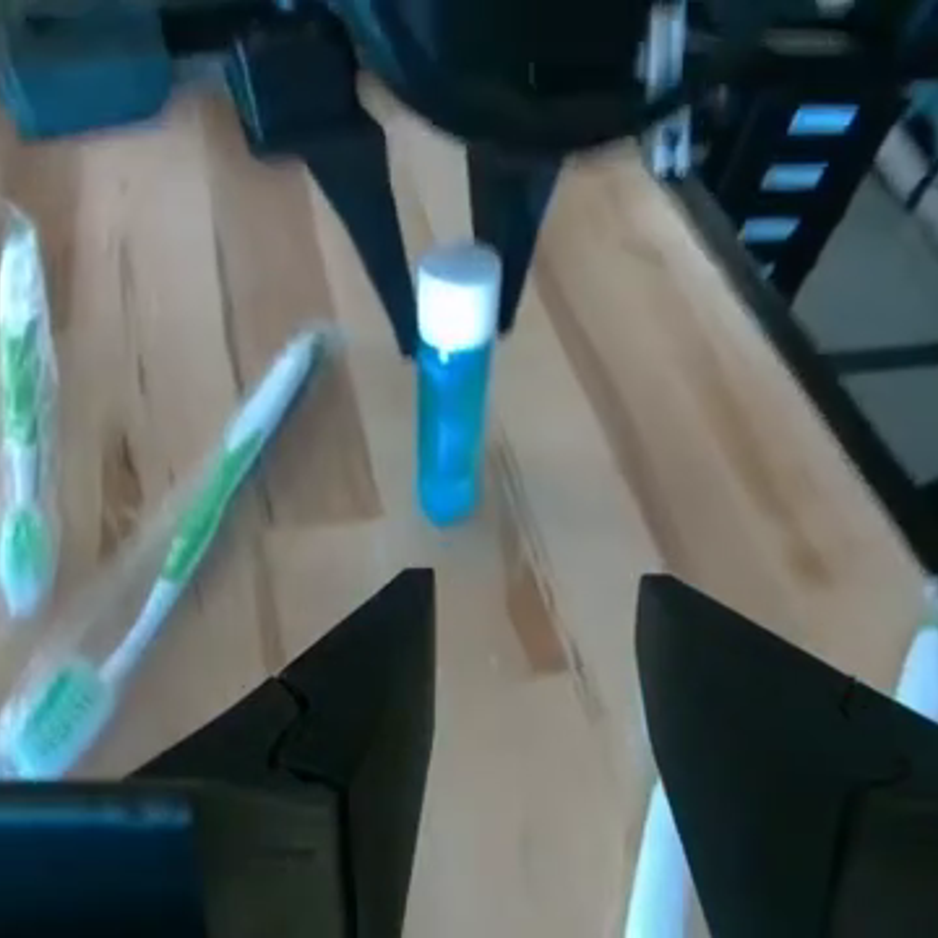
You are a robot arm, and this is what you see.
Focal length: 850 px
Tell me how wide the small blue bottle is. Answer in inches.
0.8 inches
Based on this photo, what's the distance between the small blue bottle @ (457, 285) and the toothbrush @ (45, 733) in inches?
5.9 inches
